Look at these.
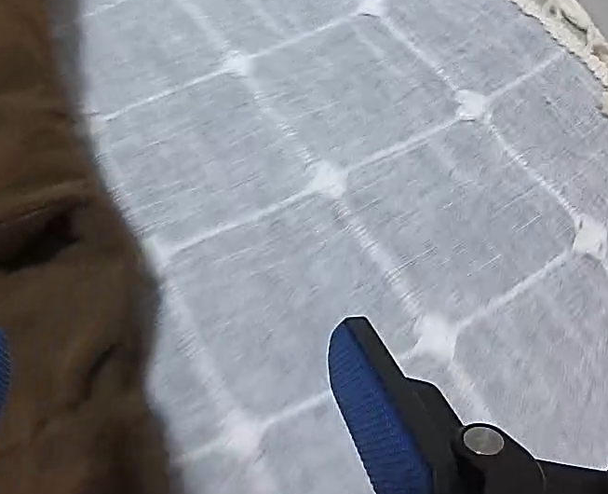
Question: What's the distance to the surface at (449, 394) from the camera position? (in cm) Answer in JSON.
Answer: {"value_cm": 18}

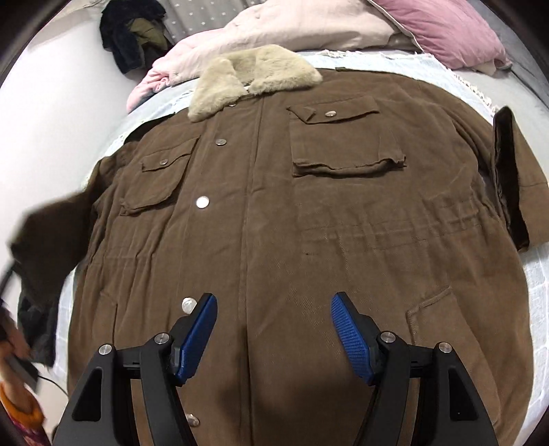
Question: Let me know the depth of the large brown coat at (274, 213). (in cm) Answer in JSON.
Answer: {"value_cm": 19}

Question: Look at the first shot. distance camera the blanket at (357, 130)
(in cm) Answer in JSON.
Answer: {"value_cm": 22}

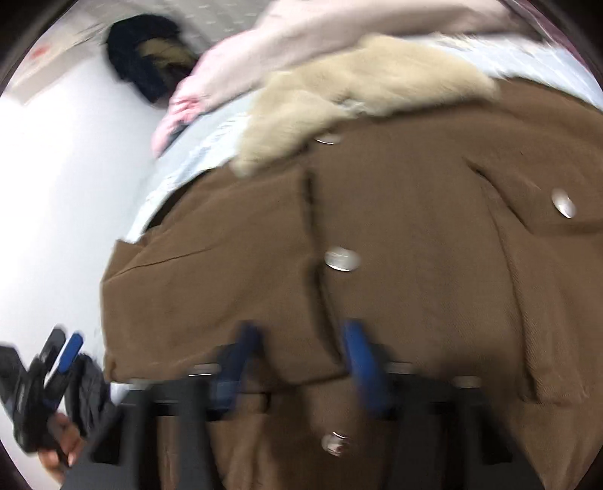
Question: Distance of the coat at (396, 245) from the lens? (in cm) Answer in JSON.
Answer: {"value_cm": 11}

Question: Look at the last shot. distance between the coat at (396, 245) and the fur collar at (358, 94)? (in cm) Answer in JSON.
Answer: {"value_cm": 15}

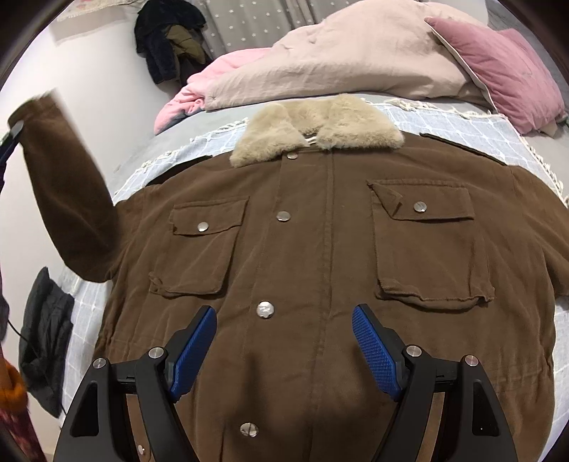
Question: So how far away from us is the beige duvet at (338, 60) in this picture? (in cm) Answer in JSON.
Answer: {"value_cm": 37}

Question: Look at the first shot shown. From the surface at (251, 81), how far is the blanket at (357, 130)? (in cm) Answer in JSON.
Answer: {"value_cm": 5}

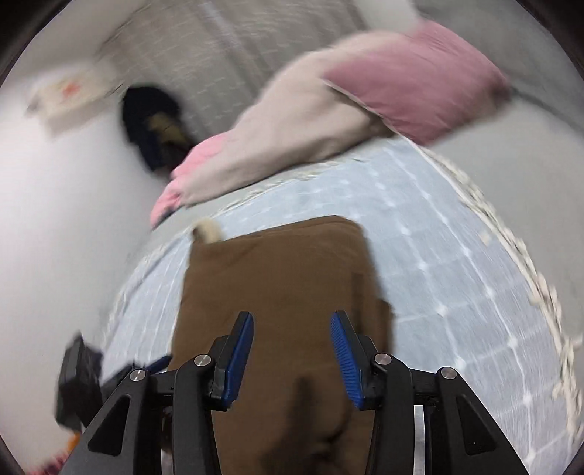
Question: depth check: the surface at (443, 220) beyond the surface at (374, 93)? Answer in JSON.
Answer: {"value": false}

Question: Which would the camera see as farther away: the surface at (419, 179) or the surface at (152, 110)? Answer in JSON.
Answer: {"value": "surface at (152, 110)"}

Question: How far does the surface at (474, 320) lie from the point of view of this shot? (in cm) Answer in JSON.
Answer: {"value_cm": 17}

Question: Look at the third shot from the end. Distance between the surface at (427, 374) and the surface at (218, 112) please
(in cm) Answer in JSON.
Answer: {"value_cm": 65}

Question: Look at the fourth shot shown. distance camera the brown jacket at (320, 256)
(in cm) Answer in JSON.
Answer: {"value_cm": 19}

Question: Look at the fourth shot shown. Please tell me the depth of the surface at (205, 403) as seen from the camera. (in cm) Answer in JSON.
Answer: {"value_cm": 14}

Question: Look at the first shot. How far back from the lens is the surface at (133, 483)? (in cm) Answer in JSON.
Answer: {"value_cm": 16}

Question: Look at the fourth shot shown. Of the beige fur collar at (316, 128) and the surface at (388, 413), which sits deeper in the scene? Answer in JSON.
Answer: {"value": "beige fur collar at (316, 128)"}

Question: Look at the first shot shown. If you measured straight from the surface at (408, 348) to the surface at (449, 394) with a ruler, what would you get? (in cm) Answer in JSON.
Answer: {"value_cm": 2}

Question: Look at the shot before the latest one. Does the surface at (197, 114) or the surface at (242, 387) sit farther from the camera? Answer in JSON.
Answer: {"value": "surface at (197, 114)"}

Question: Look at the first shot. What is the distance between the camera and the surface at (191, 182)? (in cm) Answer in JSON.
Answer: {"value_cm": 22}

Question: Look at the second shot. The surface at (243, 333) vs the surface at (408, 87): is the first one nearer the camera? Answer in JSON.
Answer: {"value": true}

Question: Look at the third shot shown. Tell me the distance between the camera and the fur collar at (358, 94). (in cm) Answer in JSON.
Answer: {"value_cm": 16}

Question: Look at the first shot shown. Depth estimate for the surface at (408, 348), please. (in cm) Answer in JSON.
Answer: {"value_cm": 19}

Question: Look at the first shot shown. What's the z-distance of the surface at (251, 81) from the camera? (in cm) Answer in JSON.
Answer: {"value_cm": 24}

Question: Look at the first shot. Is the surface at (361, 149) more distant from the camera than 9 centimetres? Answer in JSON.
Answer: {"value": true}

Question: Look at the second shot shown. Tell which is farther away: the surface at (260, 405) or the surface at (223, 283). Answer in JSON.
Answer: {"value": "surface at (223, 283)"}

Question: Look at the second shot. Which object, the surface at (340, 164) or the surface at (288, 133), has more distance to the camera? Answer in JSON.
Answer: {"value": "surface at (288, 133)"}

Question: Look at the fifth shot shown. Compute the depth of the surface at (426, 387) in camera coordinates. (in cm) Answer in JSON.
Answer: {"value_cm": 6}

